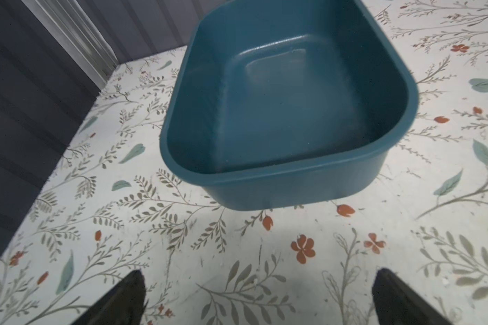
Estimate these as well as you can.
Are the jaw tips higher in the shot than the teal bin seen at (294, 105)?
No.
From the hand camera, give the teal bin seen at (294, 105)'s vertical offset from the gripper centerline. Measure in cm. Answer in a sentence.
The up/down offset of the teal bin from the tool axis, in the gripper's own frame, is 2.0cm up.
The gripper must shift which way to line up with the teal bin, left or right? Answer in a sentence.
To bring the tool in line with the teal bin, nudge it right.
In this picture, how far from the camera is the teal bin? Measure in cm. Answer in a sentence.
Relative to the camera, the teal bin sits at a depth of 23.5cm.
